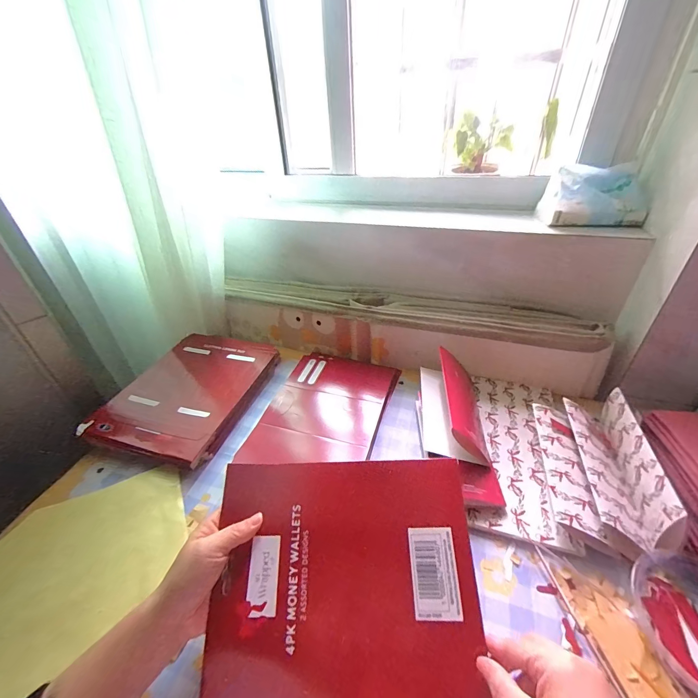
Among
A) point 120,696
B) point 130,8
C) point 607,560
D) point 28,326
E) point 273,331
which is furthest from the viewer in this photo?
point 273,331

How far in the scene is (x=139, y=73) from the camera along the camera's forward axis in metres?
0.468

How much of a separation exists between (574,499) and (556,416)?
12.1 cm

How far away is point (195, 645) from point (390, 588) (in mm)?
190

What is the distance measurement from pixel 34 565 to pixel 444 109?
1118 mm

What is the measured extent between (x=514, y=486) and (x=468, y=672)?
203 millimetres

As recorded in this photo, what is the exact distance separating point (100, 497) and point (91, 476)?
5.1cm

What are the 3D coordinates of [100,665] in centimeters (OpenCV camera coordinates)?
(-18.8, 23.9, 25.5)

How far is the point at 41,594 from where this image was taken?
1.130ft

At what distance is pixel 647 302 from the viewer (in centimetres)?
47.5

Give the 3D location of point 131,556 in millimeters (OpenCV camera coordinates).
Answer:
(-241, 230, 374)

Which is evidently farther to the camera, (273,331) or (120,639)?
(273,331)

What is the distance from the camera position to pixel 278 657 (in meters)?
0.282

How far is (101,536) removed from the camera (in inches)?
15.38

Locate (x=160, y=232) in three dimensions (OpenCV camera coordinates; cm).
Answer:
(-34.0, -21.1, 60.9)

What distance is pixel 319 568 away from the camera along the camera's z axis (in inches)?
12.23

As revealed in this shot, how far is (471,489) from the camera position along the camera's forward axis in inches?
15.74

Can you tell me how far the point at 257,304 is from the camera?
657mm

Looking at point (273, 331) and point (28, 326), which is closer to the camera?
point (28, 326)

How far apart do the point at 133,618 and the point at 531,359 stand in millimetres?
594

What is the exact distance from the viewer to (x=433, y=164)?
896mm

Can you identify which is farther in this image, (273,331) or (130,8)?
(273,331)

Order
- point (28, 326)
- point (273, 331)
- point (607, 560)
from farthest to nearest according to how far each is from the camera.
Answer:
1. point (273, 331)
2. point (28, 326)
3. point (607, 560)
